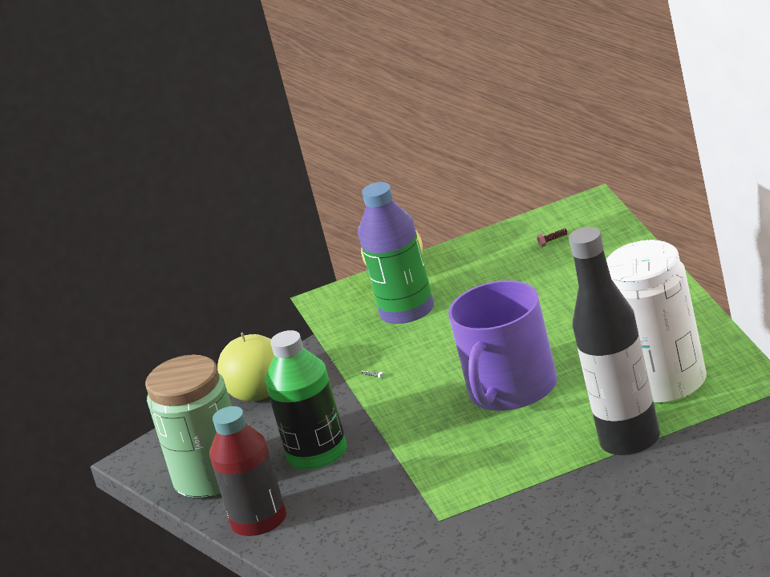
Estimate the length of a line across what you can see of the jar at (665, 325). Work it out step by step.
True span ≈ 16.0 cm
Opposite edges: (637, 241), (689, 395)
Span in pixels = √((689 − 637)² + (395 − 241)²) = 163 px
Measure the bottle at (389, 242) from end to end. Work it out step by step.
True span ≈ 15.6 cm
Opposite edges: (374, 183), (409, 322)
Span in pixels = √((409 − 374)² + (322 − 183)²) = 143 px
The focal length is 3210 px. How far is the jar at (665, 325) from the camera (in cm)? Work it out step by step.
Depth = focal length × true span ÷ span in pixels = 3210 × 16.0 ÷ 163 = 315.1 cm
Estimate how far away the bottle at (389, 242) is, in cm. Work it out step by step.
Depth = focal length × true span ÷ span in pixels = 3210 × 15.6 ÷ 143 = 350.2 cm
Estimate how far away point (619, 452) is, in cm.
310.0
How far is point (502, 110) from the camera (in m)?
5.321
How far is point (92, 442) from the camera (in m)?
3.743
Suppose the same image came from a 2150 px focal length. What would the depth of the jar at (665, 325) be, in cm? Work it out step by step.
Depth = focal length × true span ÷ span in pixels = 2150 × 16.0 ÷ 163 = 211.0 cm
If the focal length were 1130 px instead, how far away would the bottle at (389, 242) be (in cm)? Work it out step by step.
Depth = focal length × true span ÷ span in pixels = 1130 × 15.6 ÷ 143 = 123.3 cm
